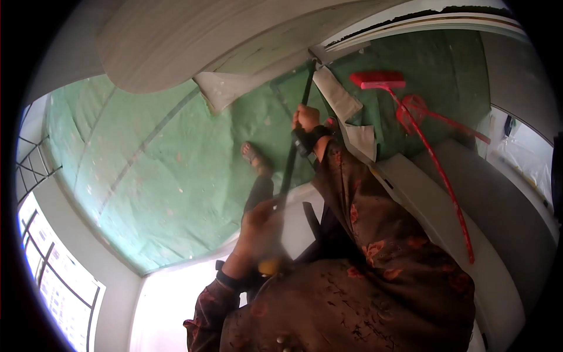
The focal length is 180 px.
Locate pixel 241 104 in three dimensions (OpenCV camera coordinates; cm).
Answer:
(-25.3, -37.6, 84.5)

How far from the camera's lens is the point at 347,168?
33.9 cm

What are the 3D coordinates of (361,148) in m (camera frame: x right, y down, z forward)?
(0.425, -0.183, 1.017)

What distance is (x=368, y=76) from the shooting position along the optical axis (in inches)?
31.16

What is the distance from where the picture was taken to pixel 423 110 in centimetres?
93.1

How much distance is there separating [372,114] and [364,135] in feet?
0.460

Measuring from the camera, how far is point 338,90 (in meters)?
0.866

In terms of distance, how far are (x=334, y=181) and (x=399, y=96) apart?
3.019ft

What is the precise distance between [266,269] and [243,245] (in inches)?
2.58

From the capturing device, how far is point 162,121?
824 millimetres

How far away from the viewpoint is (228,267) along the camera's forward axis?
0.915ft

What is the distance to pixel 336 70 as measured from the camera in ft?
2.636

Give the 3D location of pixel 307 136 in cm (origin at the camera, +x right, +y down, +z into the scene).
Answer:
(4.0, -10.2, 42.6)

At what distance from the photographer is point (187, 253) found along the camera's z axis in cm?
151.1

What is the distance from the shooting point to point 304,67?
2.523 feet

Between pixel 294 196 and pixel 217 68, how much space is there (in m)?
0.858
